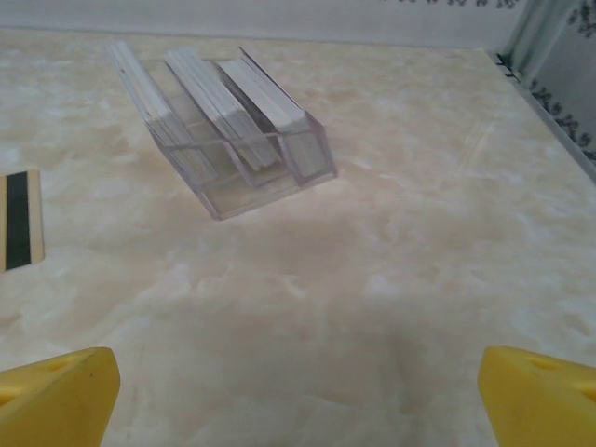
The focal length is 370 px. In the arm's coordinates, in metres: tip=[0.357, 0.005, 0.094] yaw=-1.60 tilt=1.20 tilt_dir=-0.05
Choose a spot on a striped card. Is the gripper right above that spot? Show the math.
Striped card: pixel (20, 220)
Spot straight below the gripper: (291, 445)
Offset right in the image ≈ -0.169 m
Offset up in the image ≈ 0.120 m
Image right, in the arm's axes = (cos(yaw), sin(yaw)) = (cos(-1.60), sin(-1.60)) = (-0.029, -1.000)
Image up, in the arm's axes = (-sin(yaw), cos(yaw)) = (1.000, -0.029)
Move = offset right * image right + offset up * image up = -0.169 * (-0.029, -1.000) + 0.120 * (1.000, -0.029) = (0.125, 0.166) m
Target = tip + move = (0.357, 0.005) + (0.125, 0.166) = (0.482, 0.171) m
Distance to move = sqrt(0.125^2 + 0.166^2) = 0.208 m
Lined up (within 0.02 m)? 0.208 >= 0.02, so no
